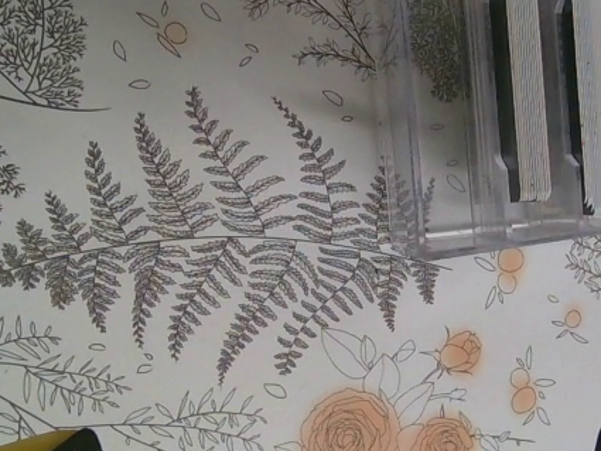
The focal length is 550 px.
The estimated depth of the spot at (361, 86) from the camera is 21.0cm.
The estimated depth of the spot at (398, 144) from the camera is 21.3cm.
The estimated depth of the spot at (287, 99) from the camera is 20.3cm.
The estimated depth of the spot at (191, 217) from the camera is 19.3cm.
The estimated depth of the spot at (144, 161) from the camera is 19.0cm.
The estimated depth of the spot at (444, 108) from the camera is 21.9cm.
